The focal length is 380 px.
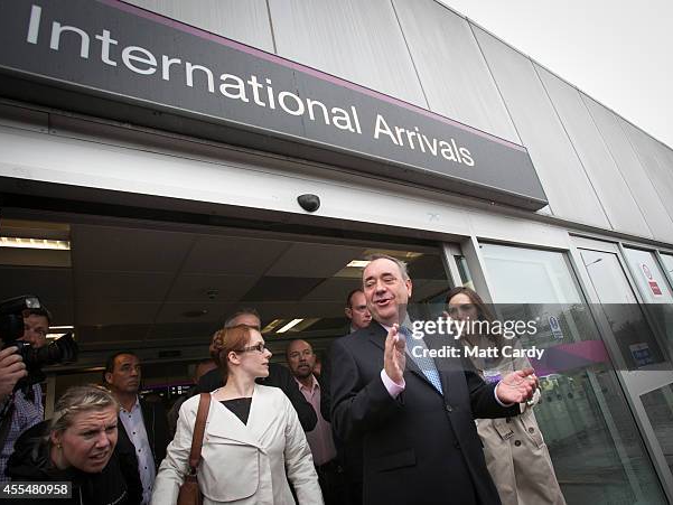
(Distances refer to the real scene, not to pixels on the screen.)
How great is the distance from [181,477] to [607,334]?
338 centimetres

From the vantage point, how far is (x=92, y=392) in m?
1.44

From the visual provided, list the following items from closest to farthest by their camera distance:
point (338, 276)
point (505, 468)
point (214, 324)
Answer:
point (505, 468) < point (338, 276) < point (214, 324)

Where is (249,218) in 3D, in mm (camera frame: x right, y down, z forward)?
(-483, -186, 2079)

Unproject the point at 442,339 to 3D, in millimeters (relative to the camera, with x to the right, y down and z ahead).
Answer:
(400, 328, 1415)

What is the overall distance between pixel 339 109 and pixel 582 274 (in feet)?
8.80

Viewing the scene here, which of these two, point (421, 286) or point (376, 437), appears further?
point (421, 286)

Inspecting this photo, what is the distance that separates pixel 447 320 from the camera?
1.50m

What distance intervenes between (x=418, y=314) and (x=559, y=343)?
6.10 feet

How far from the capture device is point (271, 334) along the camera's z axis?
27.9 ft

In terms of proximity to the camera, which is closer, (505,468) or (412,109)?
(505,468)

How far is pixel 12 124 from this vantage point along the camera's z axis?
1465 mm

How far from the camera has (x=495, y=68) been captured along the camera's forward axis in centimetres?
420

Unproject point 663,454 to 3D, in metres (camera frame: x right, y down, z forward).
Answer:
(2.55, 1.57, 2.93)

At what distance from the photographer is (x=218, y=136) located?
1833 millimetres

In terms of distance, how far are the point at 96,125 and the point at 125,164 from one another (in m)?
0.18

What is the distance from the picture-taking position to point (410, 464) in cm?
126

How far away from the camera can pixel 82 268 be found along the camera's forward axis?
3.95 metres

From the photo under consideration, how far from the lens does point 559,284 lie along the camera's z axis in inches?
126

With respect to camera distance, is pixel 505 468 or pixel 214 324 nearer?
pixel 505 468

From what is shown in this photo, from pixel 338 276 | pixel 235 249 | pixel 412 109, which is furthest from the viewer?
pixel 338 276

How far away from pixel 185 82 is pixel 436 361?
5.31 feet

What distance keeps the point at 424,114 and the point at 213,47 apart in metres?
1.48
